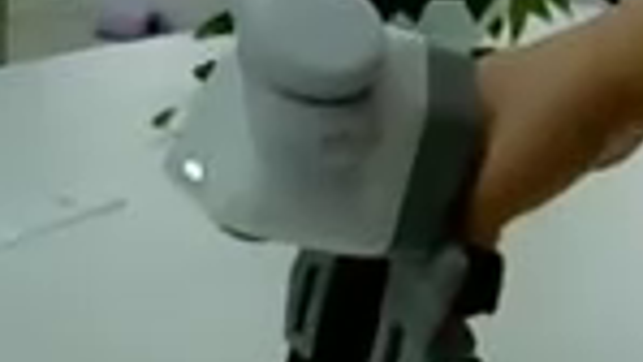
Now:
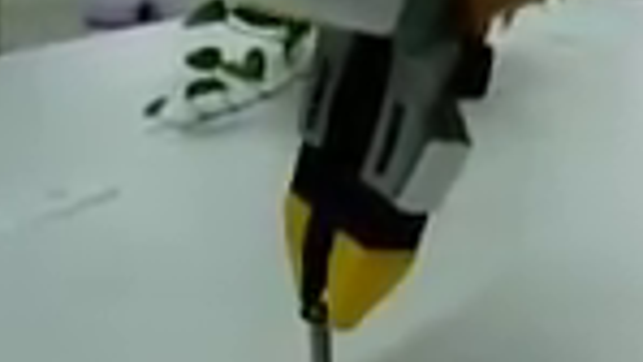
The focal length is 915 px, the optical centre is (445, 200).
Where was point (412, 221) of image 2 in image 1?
moved
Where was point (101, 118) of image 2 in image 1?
[108, 128]
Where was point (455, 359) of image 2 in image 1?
out of view
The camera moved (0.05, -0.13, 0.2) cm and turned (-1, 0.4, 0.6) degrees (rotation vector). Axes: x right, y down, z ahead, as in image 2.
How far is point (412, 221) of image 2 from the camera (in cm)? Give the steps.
Match in image 1: it moved, so can't triangulate
Depth ≈ 33.6 cm
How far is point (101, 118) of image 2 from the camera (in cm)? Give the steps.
Match in image 1: (108, 128)
Lens distortion: too large to triangulate
Depth ≈ 86.8 cm
